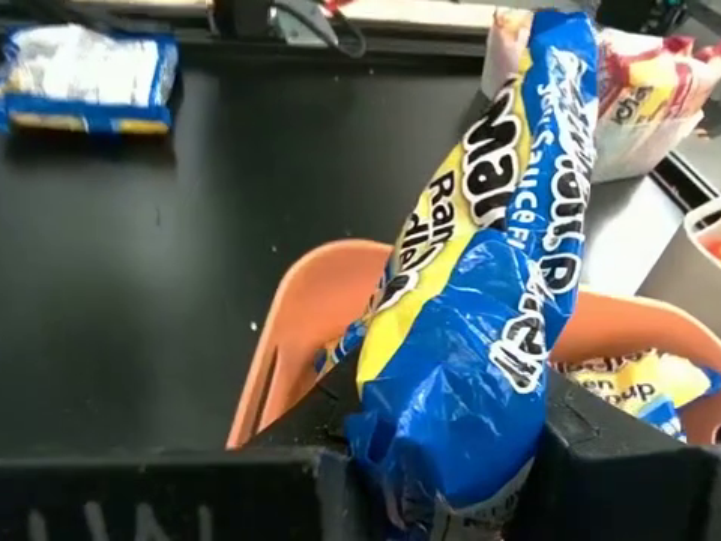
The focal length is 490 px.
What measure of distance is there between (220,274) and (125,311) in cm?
5.3

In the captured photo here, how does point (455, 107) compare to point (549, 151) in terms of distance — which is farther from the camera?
point (455, 107)

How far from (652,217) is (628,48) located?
0.139m

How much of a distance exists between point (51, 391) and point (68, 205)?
0.422 ft

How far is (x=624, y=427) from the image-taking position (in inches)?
2.43

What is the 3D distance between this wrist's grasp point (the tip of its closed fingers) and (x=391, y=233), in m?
0.234

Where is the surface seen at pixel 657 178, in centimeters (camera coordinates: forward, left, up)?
(44.7, -28.4, 8.8)

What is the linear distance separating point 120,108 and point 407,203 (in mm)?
204

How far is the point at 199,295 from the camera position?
0.922 ft

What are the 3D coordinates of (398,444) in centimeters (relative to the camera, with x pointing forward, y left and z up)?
(5.6, -0.4, -2.0)

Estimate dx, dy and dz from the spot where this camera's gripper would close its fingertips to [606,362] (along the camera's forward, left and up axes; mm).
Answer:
(108, -94, -24)

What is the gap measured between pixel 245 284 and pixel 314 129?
0.565 feet

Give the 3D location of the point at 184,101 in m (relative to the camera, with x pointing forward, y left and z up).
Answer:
(0.404, 0.142, 0.136)

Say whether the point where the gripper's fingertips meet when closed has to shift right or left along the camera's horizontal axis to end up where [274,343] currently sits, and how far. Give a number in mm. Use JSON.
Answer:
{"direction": "left", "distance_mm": 50}

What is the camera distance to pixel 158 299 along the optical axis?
0.904 feet

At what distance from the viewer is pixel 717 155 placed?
7.159 ft

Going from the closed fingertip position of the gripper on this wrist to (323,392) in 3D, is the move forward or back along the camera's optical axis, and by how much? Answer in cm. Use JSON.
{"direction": "back", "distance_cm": 3.5}

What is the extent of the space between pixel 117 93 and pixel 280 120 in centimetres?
12.0

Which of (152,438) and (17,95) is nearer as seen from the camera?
(152,438)

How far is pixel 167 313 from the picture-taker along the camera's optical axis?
271 millimetres

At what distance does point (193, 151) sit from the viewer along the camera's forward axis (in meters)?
0.364

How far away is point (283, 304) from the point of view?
19.1 cm

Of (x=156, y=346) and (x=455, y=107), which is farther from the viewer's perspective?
(x=455, y=107)

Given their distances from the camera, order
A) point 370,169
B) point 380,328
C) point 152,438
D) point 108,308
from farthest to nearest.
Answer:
point 370,169 > point 108,308 > point 152,438 > point 380,328

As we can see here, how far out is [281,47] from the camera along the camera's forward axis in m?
0.478

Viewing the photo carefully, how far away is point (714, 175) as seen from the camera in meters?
2.063

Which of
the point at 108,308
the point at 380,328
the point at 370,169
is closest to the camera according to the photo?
the point at 380,328
